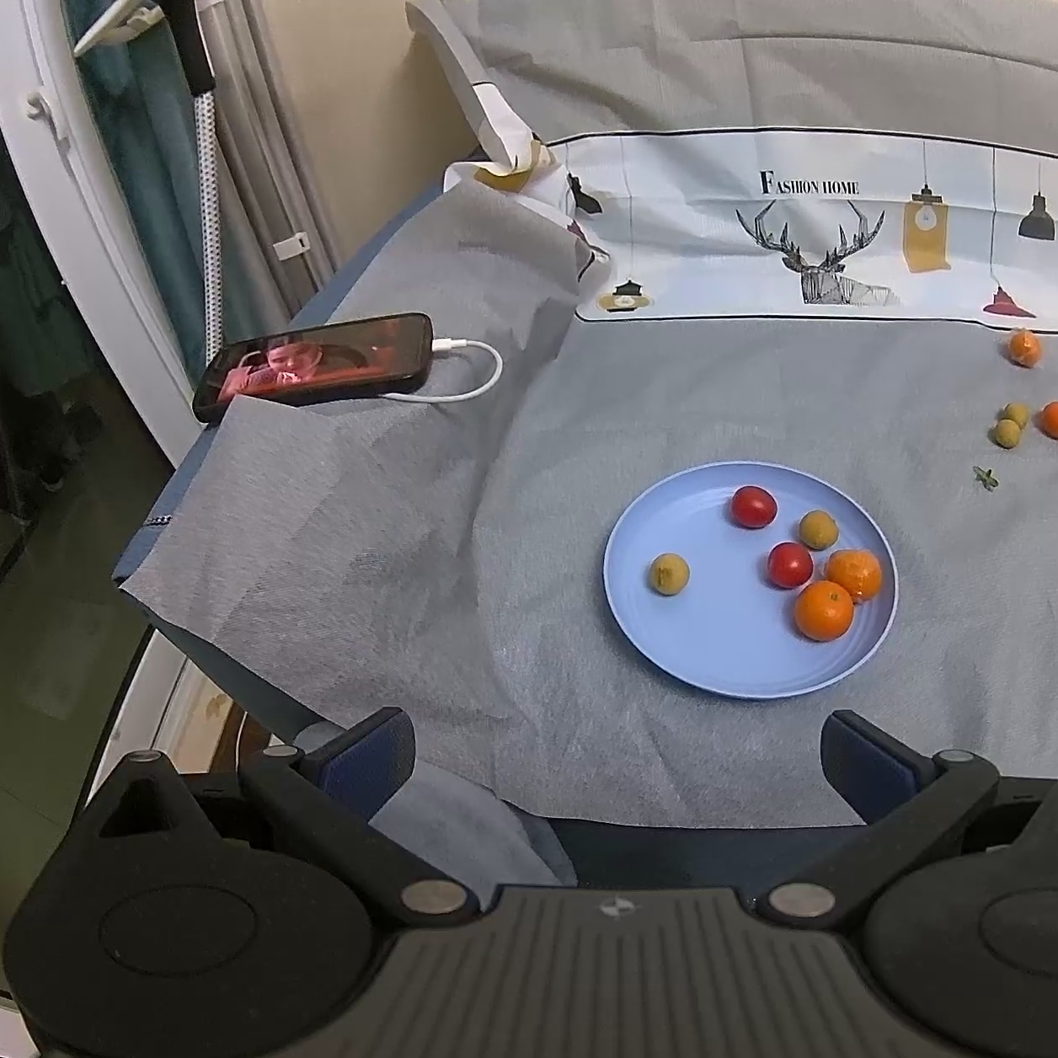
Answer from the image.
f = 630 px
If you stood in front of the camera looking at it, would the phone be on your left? no
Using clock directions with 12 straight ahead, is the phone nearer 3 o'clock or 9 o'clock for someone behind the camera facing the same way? 9 o'clock
